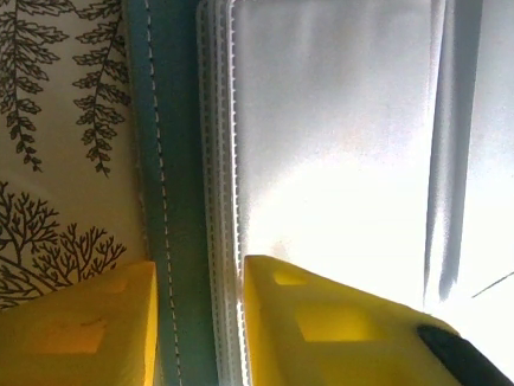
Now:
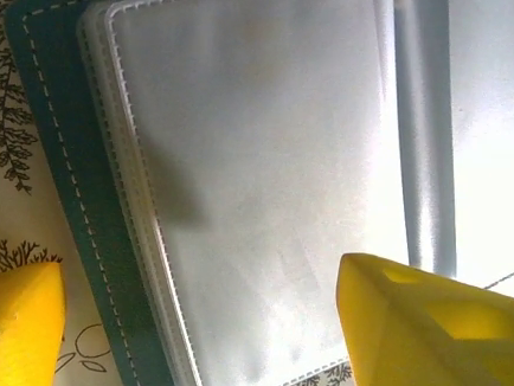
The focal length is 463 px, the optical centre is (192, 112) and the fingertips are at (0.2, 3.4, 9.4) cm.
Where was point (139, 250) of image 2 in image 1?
[212, 243]
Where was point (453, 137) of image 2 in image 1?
[468, 154]
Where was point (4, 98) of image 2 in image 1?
[100, 73]
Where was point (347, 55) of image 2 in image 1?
[407, 67]
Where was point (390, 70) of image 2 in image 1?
[434, 86]
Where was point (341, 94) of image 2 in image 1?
[398, 102]
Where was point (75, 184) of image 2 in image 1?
[161, 167]
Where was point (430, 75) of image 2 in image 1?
[457, 96]
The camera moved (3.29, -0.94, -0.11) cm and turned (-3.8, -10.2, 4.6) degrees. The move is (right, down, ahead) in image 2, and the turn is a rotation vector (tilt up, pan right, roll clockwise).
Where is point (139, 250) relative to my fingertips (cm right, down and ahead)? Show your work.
Same point in image 1: (212, 243)
Lens distortion: small
With the camera's turn undone = (212, 243) rotated by (3.8, 10.2, -4.6) degrees = (304, 208)
Disparity in x = 304 - 139 = 165 px
Pixels from centre = 304 - 192 = 112 px
Depth = (focal length * move right - pixels from centre * move ahead) / disparity = (463 * 3.29 - 112 * (-0.11)) / 165 = (1523.27 - (-12.32)) / 165 = 1535.59 / 165 = 9.3 cm
Right of the camera = (x - centre x) * depth / focal length = (139 - 192) * 9.3 / 463 = -1.1 cm
Down from the camera = (y - centre y) * depth / focal length = (250 - 112) * 9.3 / 463 = 2.8 cm
From the fingertips = (right, down, depth) - fingertips = (-1.1, 2.8, 9.3) - (0.2, 3.4, 9.4) = (-1.3, -0.6, -0.1) cm
Between the fingers? yes
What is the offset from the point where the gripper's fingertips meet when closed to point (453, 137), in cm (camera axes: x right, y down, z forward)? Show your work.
Same point in image 1: (468, 154)
Lens distortion: small
With the camera's turn undone = (468, 154) rotated by (3.8, 10.2, -4.6) degrees = (595, 98)
Disparity in x = 595 - 453 = 142 px
Pixels from centre = 595 - 192 = 403 px
Depth = (focal length * move right - pixels from centre * move ahead) / disparity = (463 * 3.29 - 403 * (-0.11)) / 142 = (1523.27 - (-44.33)) / 142 = 1567.6 / 142 = 11.0 cm
Right of the camera = (x - centre x) * depth / focal length = (453 - 192) * 11.0 / 463 = 6.2 cm
Down from the camera = (y - centre y) * depth / focal length = (137 - 112) * 11.0 / 463 = 0.6 cm
From the fingertips = (right, down, depth) - fingertips = (6.2, 0.6, 11.0) - (0.2, 3.4, 9.4) = (6.0, -2.8, 1.6) cm
Between the fingers? no
